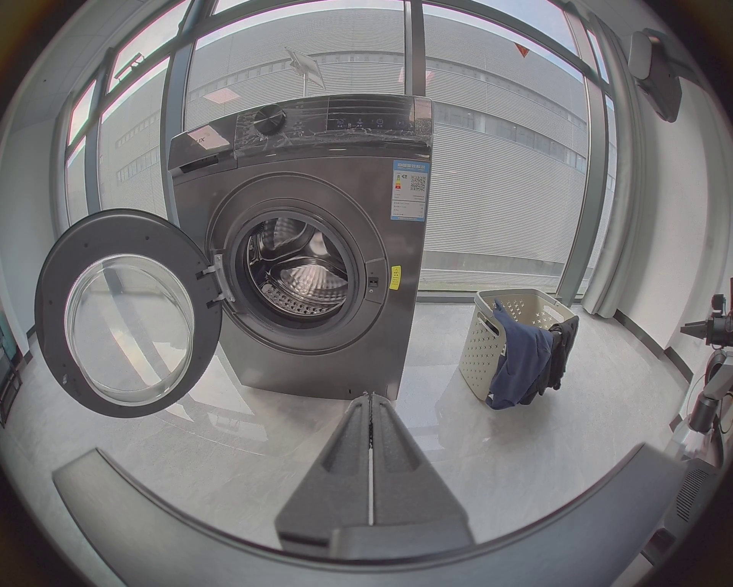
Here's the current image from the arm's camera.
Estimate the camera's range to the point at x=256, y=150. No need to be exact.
The point at x=256, y=150 sits about 0.29 m away.
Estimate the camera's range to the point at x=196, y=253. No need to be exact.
The point at x=196, y=253 sits about 0.35 m away.
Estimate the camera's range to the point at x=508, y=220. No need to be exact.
The point at x=508, y=220 sits about 1.09 m away.
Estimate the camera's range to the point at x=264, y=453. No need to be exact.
The point at x=264, y=453 sits about 0.46 m away.
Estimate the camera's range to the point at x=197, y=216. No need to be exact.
The point at x=197, y=216 sits about 0.36 m away.
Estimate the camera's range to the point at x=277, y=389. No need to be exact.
The point at x=277, y=389 sits about 0.64 m away.
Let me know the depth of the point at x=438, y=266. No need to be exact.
It's 1.26 m away.
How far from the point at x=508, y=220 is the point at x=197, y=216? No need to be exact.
It comes to 1.55 m.
